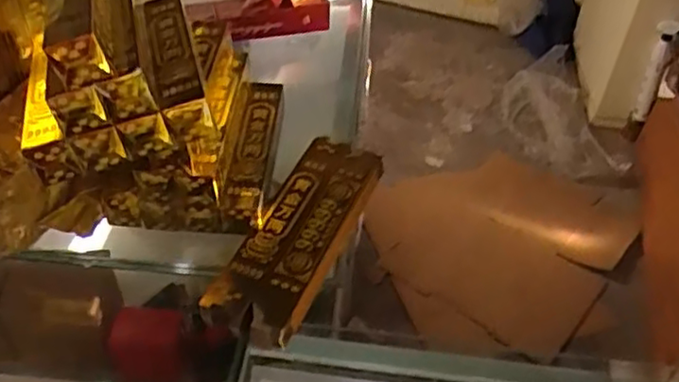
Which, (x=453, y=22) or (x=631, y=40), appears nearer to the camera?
(x=631, y=40)

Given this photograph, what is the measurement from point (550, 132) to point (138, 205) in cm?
191.9

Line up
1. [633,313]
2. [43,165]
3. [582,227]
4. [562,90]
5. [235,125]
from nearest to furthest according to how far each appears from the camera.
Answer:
[43,165], [235,125], [633,313], [582,227], [562,90]

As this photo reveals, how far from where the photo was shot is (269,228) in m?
0.690

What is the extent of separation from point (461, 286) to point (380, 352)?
1.226 meters

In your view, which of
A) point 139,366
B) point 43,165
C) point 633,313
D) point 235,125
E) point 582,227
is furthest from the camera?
point 582,227

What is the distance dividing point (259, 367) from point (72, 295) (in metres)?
0.302

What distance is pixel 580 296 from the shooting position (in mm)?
1768

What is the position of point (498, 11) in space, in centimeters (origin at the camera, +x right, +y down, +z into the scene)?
(58.1, -65.5, 252.4)

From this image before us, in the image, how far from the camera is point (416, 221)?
193.3cm

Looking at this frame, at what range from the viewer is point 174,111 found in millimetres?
599

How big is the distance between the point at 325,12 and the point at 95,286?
0.535 metres

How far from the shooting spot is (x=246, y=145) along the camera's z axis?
30.15 inches

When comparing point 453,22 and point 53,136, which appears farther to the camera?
point 453,22

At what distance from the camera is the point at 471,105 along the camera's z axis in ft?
7.682

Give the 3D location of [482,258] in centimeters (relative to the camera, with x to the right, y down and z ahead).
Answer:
(39.7, 18.9, 187.3)

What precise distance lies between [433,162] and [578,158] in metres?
0.432

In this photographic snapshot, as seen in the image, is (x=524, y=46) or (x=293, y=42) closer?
(x=293, y=42)

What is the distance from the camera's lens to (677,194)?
1651 mm

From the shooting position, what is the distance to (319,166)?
30.24 inches

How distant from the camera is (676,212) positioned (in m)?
1.634

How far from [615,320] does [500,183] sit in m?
0.555

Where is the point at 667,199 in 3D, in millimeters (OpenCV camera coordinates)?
(801, 24, 1687)
